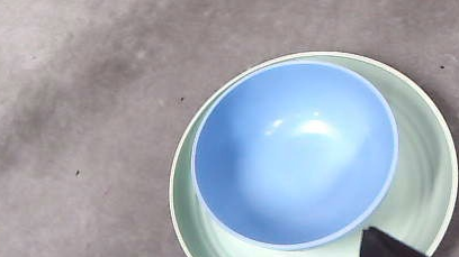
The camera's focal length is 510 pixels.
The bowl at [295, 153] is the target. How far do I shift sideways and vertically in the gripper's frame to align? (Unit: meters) 0.092 right; 0.089 down
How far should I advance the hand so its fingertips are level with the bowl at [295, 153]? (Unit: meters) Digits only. 0.248
